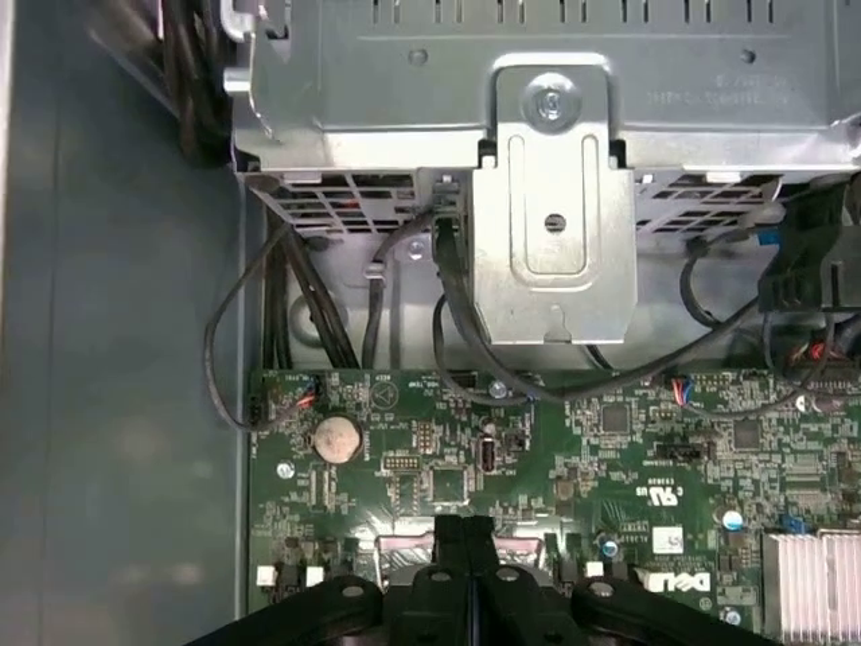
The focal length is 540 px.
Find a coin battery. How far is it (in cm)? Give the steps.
Position in the image: (332, 439)
Edges: (319, 456), (355, 420)
Size in pixels = √((355 − 319)² + (456 − 420)²) = 51 px
Physical size ≈ 2.2 cm
Distance from the camera = focal length × physical size ÷ size in pixels = 540 × 2.2 ÷ 51 = 23.3 cm
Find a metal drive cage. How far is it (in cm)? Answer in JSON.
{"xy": [552, 214], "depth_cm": 15.8}
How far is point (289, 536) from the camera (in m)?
0.23
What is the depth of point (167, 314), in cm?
16.9
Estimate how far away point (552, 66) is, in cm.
16.0
